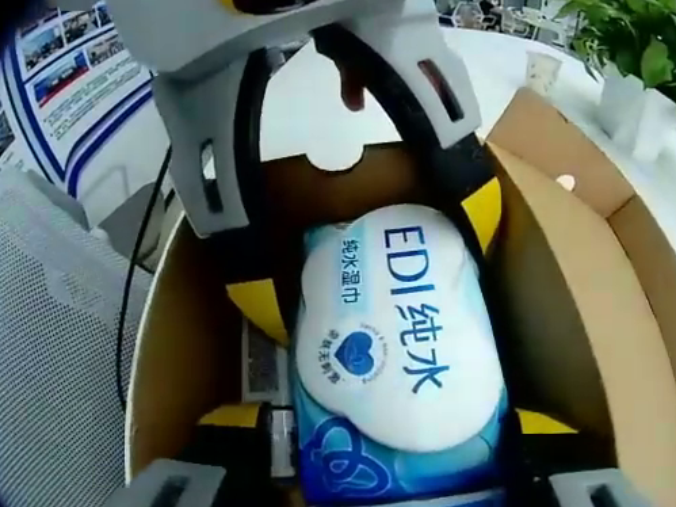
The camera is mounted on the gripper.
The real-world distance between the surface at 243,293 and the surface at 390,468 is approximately 0.089 meters.
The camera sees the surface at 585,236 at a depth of 0.107 meters.
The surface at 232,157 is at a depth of 0.092 meters.
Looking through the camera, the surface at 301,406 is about 0.099 meters away.
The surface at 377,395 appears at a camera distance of 0.088 meters.
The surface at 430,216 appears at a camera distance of 0.127 meters.
